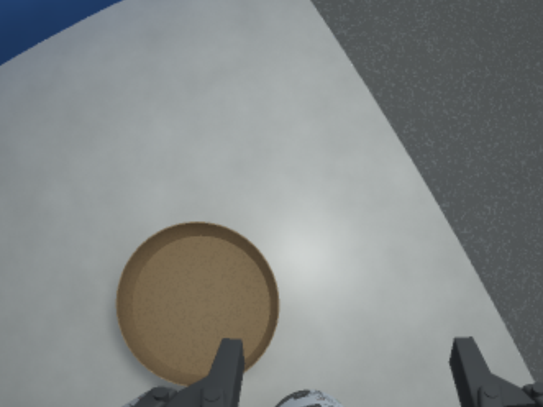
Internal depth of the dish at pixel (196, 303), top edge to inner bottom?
roughly 3 cm
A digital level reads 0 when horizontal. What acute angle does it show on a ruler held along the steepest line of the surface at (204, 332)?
roughly 0 deg
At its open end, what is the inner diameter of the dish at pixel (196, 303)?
roughly 14 cm
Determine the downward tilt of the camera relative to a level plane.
roughly 77 deg
